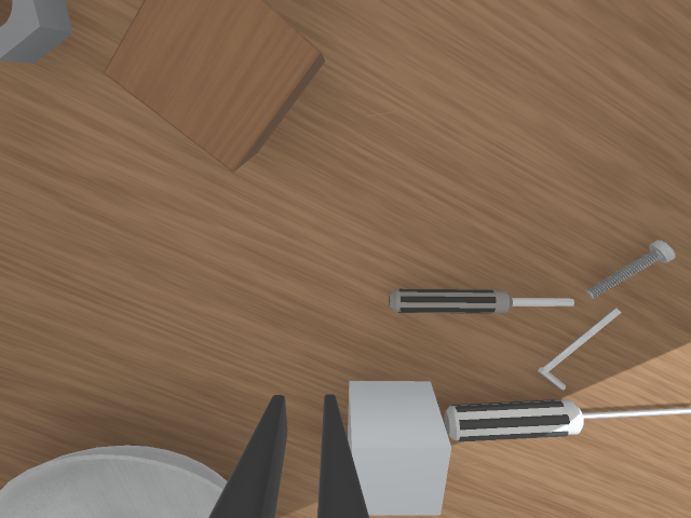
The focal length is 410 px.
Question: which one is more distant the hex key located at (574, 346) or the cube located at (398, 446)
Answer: the hex key

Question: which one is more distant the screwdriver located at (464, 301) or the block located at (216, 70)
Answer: the screwdriver

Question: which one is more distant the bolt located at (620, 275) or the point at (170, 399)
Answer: the point at (170, 399)

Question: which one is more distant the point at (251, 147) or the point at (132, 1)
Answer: the point at (132, 1)

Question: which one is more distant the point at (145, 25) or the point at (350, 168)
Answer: the point at (350, 168)

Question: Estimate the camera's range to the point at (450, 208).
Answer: 0.199 metres

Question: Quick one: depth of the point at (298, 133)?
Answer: 0.184 metres

